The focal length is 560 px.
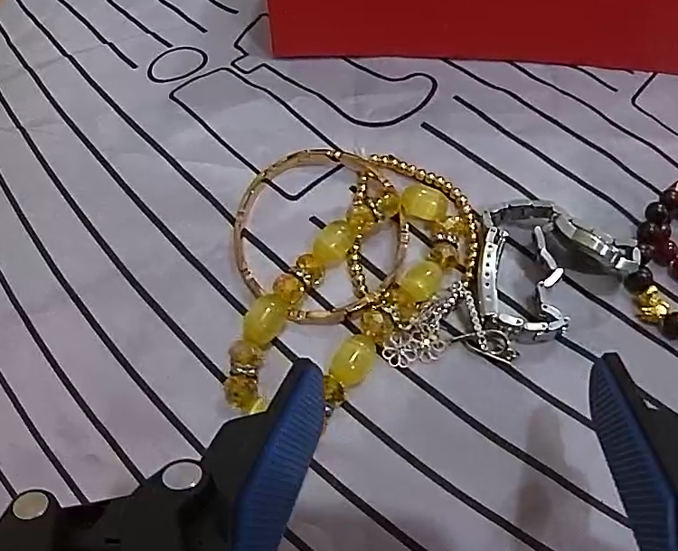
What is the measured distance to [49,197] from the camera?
18.6cm

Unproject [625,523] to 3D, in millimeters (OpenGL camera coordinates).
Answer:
(71, -68, -122)

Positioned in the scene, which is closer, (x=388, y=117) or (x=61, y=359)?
(x=61, y=359)

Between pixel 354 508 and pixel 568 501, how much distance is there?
5.5 centimetres

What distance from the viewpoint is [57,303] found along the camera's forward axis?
0.544 ft

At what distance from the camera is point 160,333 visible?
0.16 m

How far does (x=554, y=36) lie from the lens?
19.9 centimetres

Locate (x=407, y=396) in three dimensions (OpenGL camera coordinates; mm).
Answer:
(18, -33, -148)

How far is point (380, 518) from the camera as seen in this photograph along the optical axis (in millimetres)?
130

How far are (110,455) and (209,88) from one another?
0.465 feet

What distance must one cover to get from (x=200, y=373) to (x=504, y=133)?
0.439 ft

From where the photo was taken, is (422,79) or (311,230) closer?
(311,230)

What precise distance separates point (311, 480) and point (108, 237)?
10.3 cm

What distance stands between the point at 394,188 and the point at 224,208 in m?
0.06

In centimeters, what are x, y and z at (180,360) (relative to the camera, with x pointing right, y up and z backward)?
(-4.7, -2.5, -15.6)

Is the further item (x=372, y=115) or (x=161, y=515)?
(x=372, y=115)

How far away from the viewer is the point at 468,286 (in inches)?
6.29

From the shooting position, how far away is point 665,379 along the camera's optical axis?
143 millimetres

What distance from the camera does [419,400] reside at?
5.81 inches

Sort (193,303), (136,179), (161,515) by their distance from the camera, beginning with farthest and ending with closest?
(136,179) → (193,303) → (161,515)

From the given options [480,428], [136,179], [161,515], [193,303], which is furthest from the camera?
[136,179]

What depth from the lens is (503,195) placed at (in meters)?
0.18

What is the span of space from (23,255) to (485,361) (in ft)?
0.52
